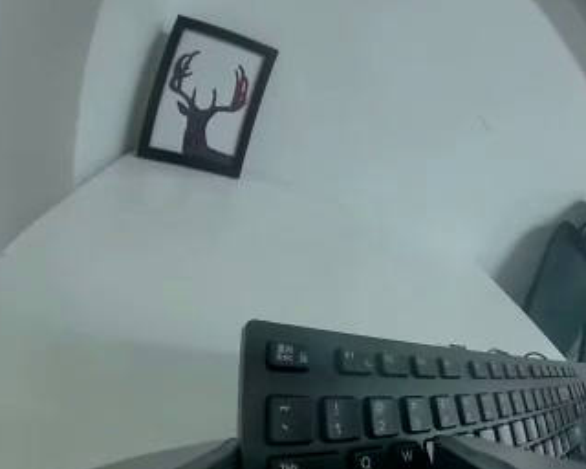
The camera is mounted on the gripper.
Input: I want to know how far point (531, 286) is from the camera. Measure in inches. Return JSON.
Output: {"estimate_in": 23.7}
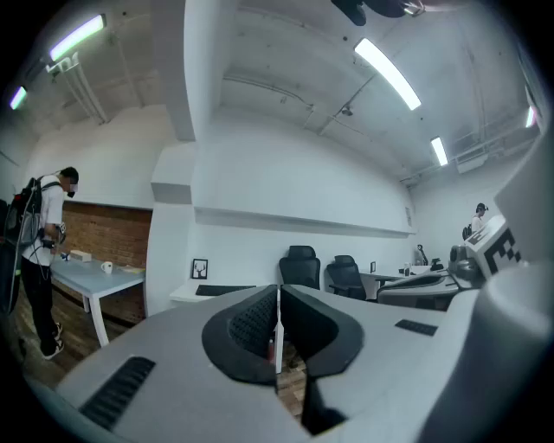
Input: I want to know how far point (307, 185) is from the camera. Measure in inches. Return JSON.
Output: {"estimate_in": 65.0}
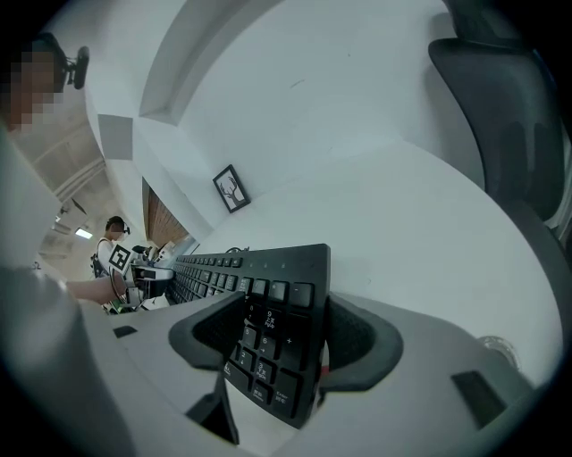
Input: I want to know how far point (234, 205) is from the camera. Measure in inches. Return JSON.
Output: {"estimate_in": 25.6}
